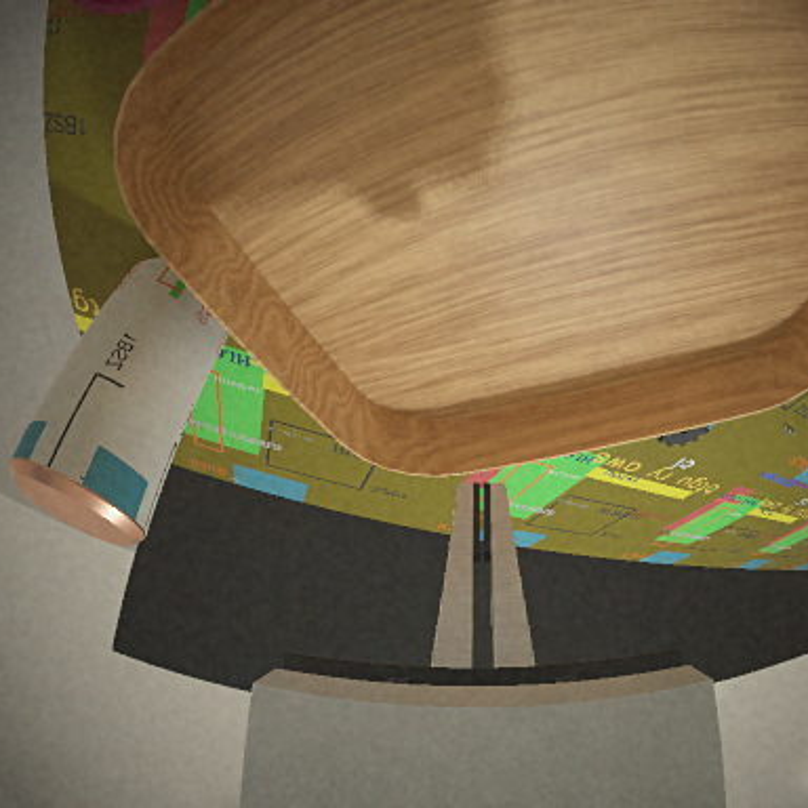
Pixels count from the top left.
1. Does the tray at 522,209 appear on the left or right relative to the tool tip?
right
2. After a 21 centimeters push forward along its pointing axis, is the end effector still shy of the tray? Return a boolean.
False
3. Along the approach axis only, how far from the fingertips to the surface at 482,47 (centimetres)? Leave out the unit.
8.5
